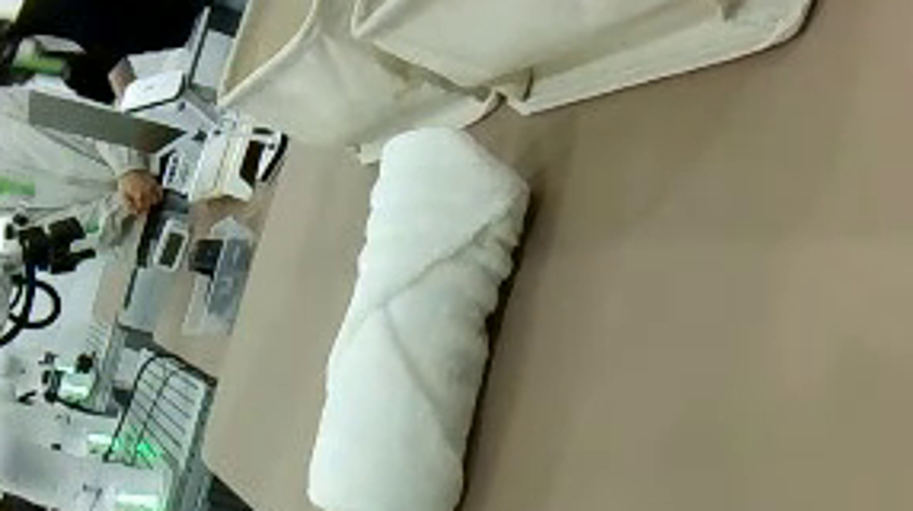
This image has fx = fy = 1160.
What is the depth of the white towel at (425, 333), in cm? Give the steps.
Actual span ≈ 8.0 cm
Endpoints: (345, 315), (491, 349)
Span in the image = √((491 - 345)² + (349 - 315)²) = 150 px
Distance = focal length · actual span / span in the image = 1160 · 8.0 / 150 = 61.9 cm
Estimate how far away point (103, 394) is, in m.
3.888
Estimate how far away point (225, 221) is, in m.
2.390
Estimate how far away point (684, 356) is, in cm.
47.1
